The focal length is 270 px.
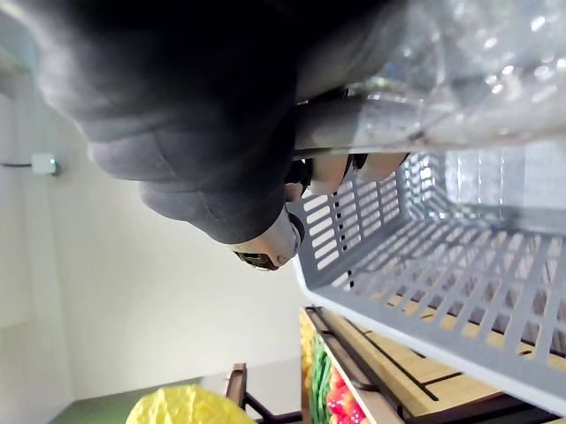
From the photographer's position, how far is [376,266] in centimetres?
31.0

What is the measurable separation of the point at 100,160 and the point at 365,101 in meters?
0.07

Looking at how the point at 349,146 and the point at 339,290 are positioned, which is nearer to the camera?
the point at 349,146

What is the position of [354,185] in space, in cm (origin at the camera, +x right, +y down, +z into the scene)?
(9.6, -4.4, 32.6)

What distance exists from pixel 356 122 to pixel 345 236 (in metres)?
0.27

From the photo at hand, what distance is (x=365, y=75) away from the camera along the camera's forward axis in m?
0.06

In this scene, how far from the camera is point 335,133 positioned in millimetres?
77

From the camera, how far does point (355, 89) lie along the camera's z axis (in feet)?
0.22

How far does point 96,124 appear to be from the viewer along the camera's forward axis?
0.173 feet

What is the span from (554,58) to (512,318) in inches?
8.97

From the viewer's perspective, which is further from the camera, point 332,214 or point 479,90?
point 332,214

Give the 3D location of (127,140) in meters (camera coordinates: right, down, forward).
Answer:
(-0.031, -0.017, 0.056)

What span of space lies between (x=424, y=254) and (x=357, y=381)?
0.64 meters

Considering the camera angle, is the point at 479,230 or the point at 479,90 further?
the point at 479,230

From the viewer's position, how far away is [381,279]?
0.951ft

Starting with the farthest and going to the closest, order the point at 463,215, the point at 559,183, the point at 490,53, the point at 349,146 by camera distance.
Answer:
the point at 463,215 → the point at 559,183 → the point at 349,146 → the point at 490,53

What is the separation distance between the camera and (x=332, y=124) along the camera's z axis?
76 mm

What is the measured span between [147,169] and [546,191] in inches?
13.41

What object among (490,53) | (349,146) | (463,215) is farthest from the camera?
(463,215)

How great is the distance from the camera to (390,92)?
63mm

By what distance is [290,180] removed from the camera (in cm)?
11.3

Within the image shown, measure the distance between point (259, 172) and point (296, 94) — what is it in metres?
0.02

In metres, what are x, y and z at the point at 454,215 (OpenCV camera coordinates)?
(0.226, -0.007, 0.337)
